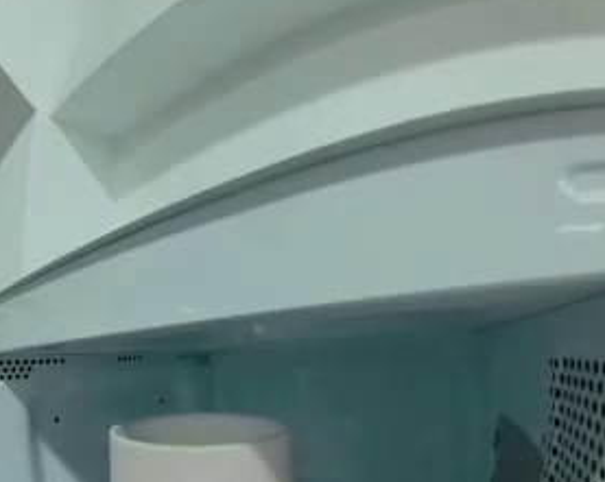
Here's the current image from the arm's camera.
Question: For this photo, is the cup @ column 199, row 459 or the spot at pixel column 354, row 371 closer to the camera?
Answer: the cup @ column 199, row 459

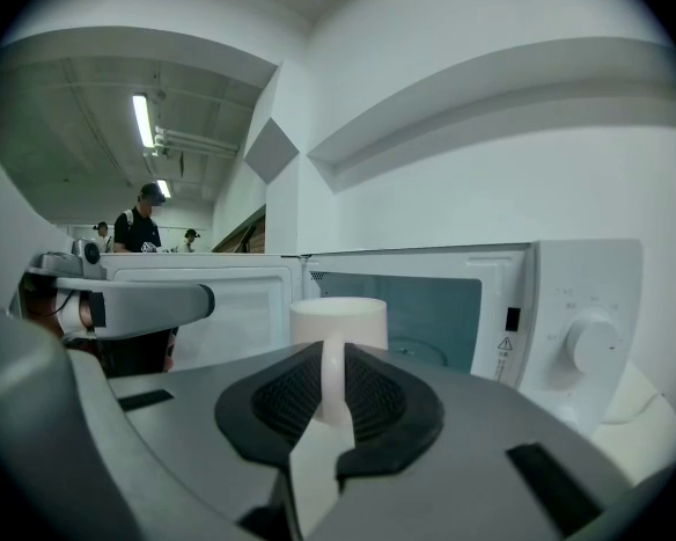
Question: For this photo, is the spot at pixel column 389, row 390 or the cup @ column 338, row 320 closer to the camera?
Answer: the spot at pixel column 389, row 390

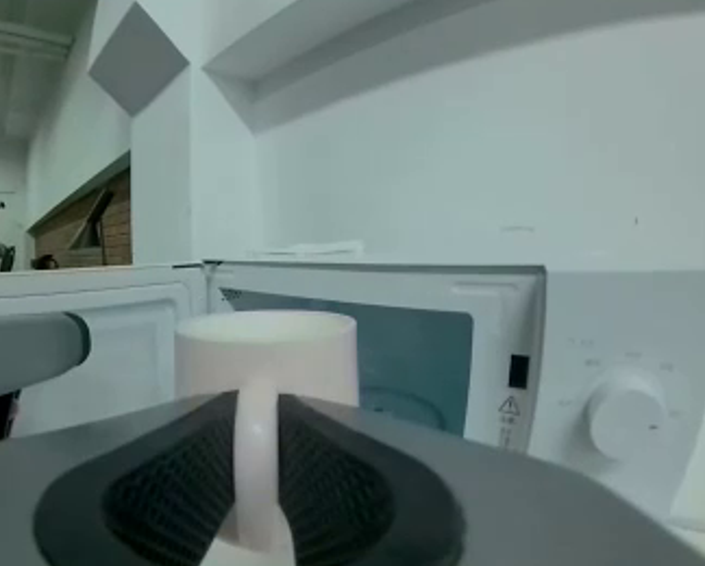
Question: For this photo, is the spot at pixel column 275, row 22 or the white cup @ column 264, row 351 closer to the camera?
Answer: the white cup @ column 264, row 351

